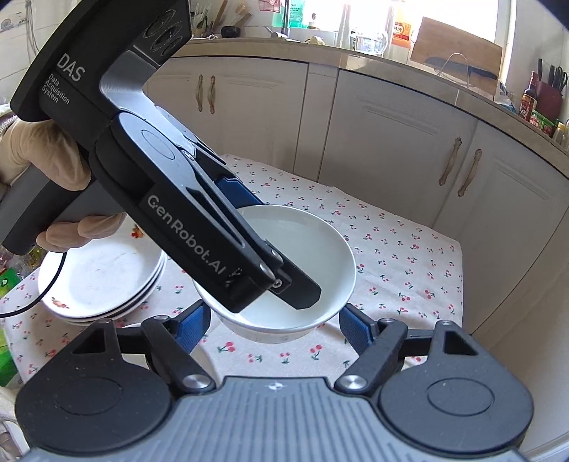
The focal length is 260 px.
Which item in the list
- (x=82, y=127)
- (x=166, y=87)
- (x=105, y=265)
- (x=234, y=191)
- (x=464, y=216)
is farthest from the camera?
(x=166, y=87)

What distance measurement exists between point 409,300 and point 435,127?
0.47 meters

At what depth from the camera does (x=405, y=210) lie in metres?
0.69

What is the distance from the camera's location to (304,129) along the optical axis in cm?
71.7

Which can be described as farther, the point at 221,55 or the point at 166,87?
the point at 166,87

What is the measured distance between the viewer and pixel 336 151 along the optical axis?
70.5 centimetres

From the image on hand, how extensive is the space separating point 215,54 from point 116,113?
80.4cm

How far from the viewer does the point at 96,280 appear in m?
0.28

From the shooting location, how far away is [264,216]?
18.7cm

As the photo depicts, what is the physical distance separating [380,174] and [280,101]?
1.177 ft

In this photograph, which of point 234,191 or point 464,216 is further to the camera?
point 464,216

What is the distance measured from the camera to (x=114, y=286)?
27.4cm

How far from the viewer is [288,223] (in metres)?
0.19

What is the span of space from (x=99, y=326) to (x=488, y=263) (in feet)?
2.90

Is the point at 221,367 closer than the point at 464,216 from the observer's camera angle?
Yes

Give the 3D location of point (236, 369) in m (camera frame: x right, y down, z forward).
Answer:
(-0.038, 0.122, 0.235)

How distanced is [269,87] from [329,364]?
0.74m

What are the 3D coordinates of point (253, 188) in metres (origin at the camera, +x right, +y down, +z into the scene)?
(-0.042, -0.103, 0.488)

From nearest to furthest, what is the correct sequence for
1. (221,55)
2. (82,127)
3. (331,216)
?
(82,127)
(331,216)
(221,55)

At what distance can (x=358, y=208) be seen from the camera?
471 mm

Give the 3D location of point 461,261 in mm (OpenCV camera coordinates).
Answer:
(328, 30, 385)

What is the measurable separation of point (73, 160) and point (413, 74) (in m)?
0.63

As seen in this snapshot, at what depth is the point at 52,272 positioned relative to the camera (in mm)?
251
